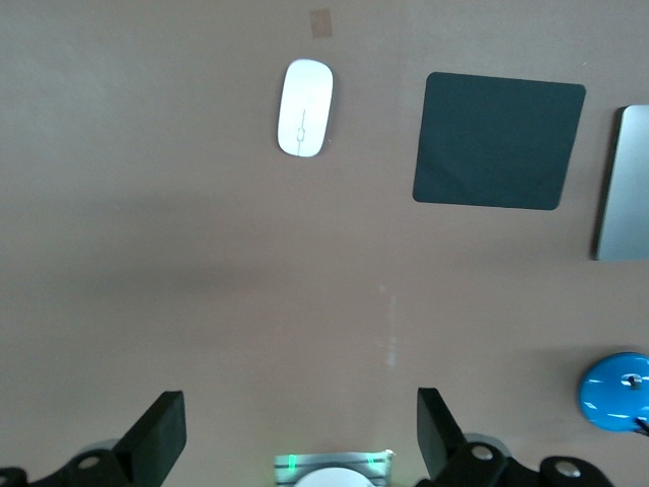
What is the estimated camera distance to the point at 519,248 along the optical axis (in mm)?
561

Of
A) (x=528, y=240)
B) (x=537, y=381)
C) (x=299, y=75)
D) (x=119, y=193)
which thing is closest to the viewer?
(x=299, y=75)

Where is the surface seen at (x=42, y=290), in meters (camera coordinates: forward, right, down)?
(0.541, -0.397, 0.059)

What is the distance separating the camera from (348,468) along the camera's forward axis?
66.5 cm

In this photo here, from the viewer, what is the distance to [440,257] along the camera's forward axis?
558 mm

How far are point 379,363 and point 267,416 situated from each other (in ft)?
0.654

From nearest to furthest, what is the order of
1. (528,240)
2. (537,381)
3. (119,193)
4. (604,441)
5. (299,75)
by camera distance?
1. (299,75)
2. (119,193)
3. (528,240)
4. (537,381)
5. (604,441)

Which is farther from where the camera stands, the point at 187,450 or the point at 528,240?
the point at 187,450

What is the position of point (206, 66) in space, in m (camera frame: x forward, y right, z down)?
(0.469, -0.146, -0.218)

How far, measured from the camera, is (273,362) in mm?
595

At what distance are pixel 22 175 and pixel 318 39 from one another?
0.408 metres

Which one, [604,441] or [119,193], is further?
[604,441]

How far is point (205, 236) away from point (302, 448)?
1.272ft

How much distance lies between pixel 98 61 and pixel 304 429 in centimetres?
59.3

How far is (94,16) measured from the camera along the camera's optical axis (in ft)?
1.465

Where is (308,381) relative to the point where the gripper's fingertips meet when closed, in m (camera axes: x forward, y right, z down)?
(0.445, -0.019, 0.146)

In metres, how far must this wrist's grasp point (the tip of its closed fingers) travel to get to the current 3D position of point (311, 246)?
0.385

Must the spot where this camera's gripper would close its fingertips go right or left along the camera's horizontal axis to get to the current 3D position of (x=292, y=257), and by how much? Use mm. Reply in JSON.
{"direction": "left", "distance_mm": 38}

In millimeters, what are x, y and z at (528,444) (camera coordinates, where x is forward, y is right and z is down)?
(671, 347, 339)

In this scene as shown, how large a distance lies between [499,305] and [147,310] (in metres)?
0.516

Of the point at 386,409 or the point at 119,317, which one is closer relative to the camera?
the point at 119,317

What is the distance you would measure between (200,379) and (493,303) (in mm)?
458

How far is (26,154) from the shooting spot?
0.487 m

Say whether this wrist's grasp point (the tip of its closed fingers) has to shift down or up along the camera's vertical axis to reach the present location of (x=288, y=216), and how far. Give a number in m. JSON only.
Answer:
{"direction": "up", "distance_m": 0.104}

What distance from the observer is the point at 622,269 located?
579 mm

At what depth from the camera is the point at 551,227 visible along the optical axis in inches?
21.79

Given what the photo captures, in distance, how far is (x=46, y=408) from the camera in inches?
23.55
